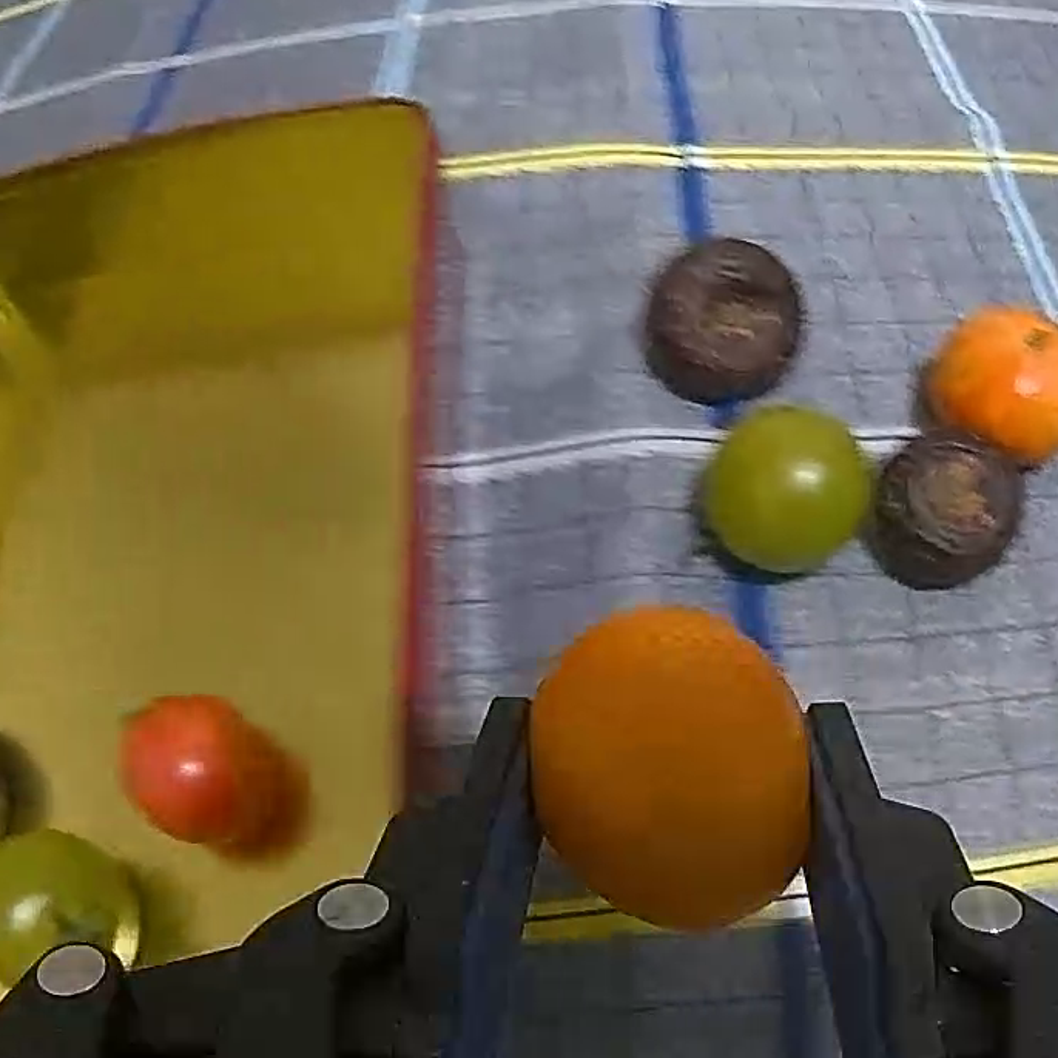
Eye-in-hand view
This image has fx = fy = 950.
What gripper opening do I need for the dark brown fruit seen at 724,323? approx. 3.9 centimetres
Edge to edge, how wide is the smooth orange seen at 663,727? approx. 3.1 centimetres
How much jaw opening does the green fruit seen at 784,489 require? approx. 3.4 centimetres
